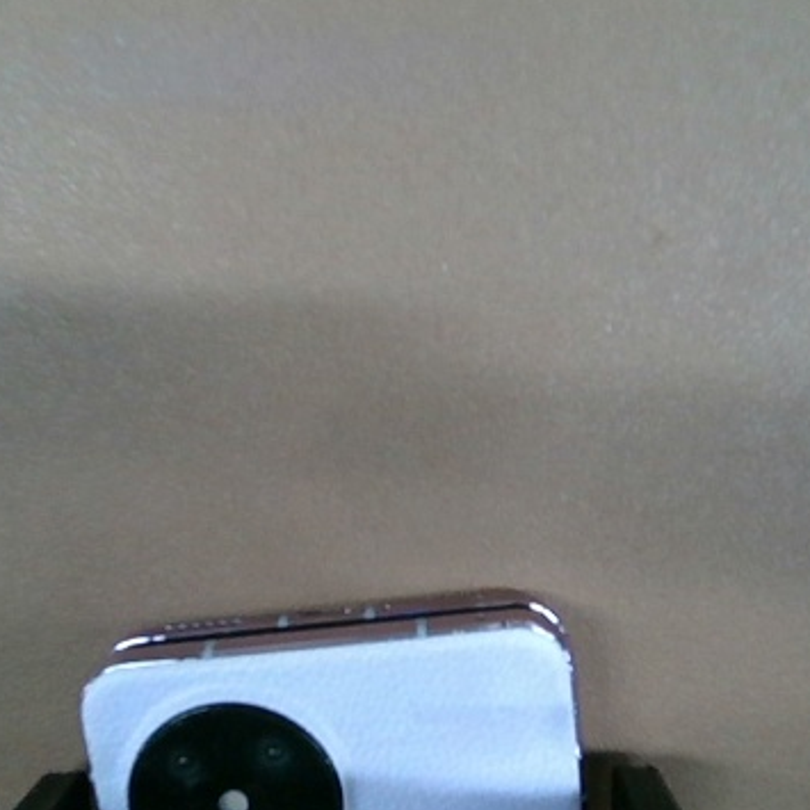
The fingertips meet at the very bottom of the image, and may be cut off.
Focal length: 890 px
measured fingertip distance to the phone at [343, 795] (cm): 4
